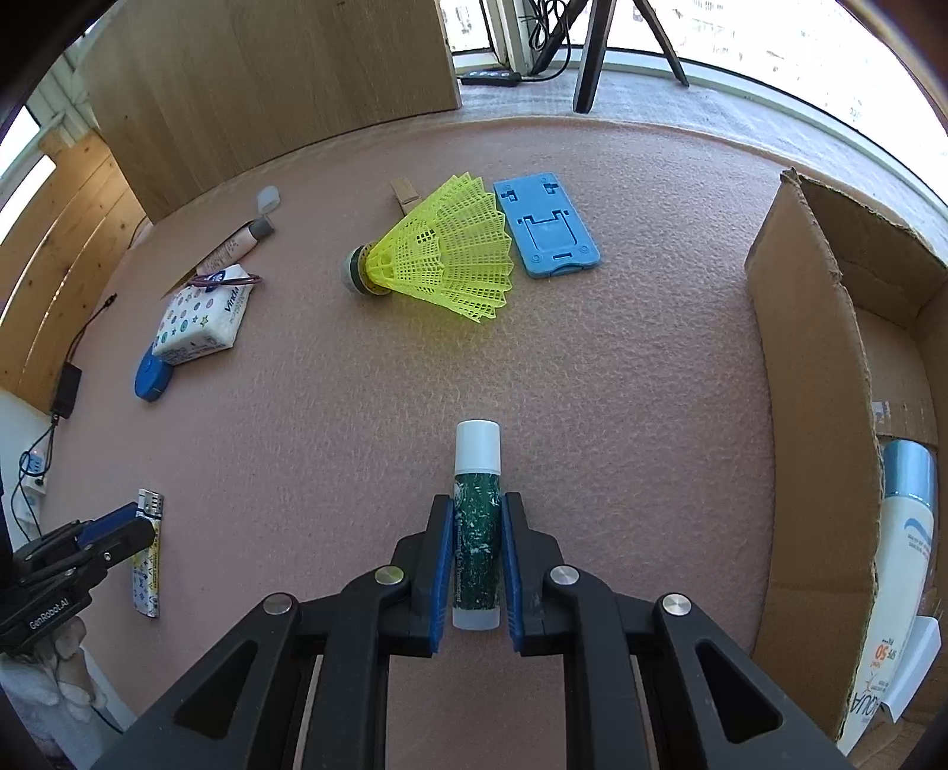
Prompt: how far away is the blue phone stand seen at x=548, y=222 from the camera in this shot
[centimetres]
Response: Roughly 16.2 cm from the viewpoint.

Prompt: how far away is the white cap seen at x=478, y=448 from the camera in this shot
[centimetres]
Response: Roughly 11.9 cm from the viewpoint.

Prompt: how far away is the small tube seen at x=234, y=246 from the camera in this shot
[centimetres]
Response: Roughly 21.0 cm from the viewpoint.

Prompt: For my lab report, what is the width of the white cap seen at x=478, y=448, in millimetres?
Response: Around 15 mm across.

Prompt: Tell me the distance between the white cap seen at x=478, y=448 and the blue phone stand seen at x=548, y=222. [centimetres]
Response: Best guess: 12.0 cm.

